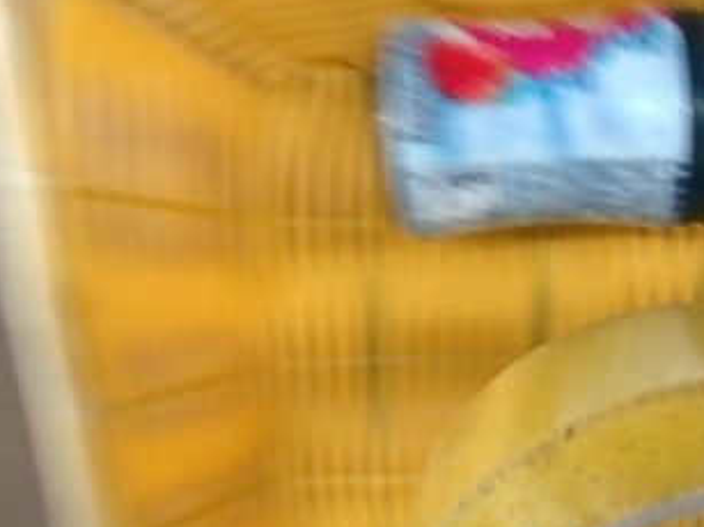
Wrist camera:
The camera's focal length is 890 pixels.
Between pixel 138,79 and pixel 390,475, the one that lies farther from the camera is pixel 390,475.
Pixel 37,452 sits 27.6 cm from the camera.
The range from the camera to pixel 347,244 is 24.1 cm.
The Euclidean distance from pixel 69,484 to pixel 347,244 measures 8.9 cm.
